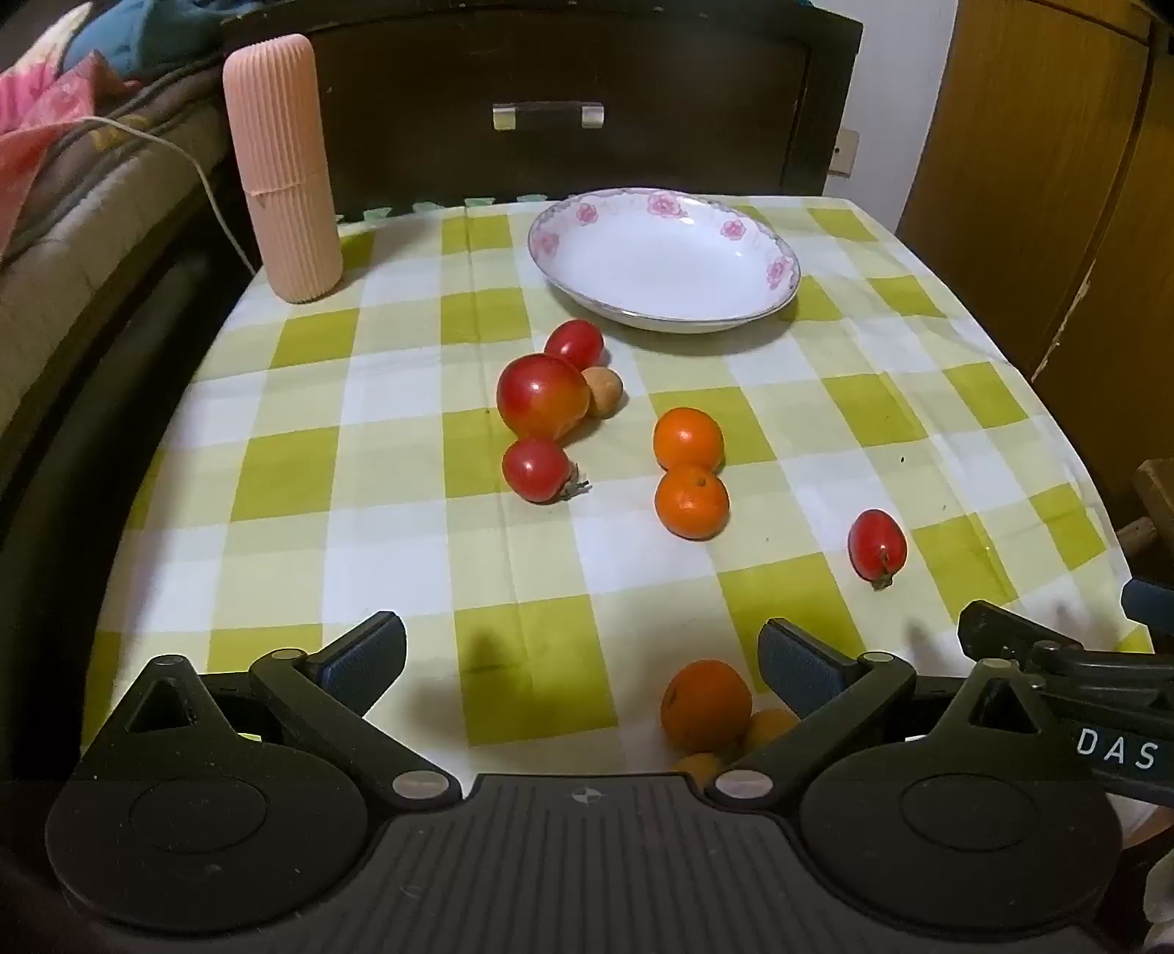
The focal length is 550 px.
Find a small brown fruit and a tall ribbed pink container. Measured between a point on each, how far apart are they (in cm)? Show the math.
Small brown fruit: at (604, 392), depth ≈ 27.0 cm
Tall ribbed pink container: at (282, 169), depth ≈ 25.0 cm
Difference across the image ≈ 24.0 cm
Depth difference = 27.0 - 25.0 = 2.0 cm
Total distance = √(difference across the image² + depth difference²) = √(24.0² + 2.0²) = 24.1 cm
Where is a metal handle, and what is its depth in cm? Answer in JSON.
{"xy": [547, 113], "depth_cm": 36.3}
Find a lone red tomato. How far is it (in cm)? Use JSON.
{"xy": [876, 544], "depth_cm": 22.1}
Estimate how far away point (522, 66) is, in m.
0.339
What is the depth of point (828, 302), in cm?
36.3
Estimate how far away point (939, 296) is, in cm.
37.8
